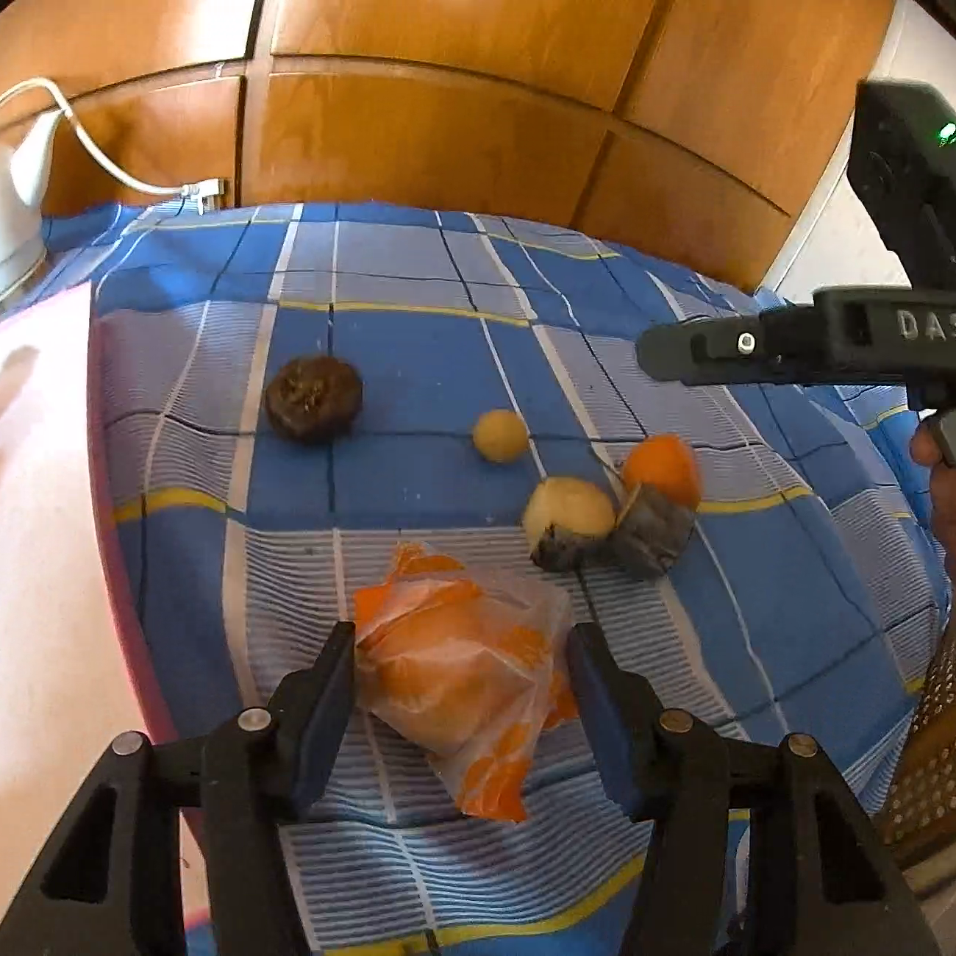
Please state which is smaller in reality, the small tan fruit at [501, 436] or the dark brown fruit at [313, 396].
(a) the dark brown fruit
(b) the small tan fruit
b

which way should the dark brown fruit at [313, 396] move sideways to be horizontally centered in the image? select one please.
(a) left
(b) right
b

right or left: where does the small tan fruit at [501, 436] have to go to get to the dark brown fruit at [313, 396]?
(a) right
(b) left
b

